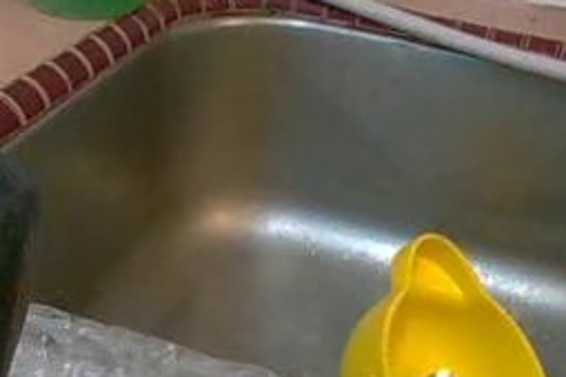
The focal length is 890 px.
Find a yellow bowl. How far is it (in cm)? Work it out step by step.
Position in the image: (436, 320)
Edges: (371, 310), (543, 370)
Size in the image = sqrt((543 - 371)^2 + (370 - 310)^2) = 182 px
Actual size ≈ 9.0 cm
Distance from the camera = focal length * actual size / size in the image = 890 * 9.0 / 182 = 44.0 cm
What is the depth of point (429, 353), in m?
0.45
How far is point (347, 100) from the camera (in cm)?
54.1
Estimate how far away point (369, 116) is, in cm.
54.1
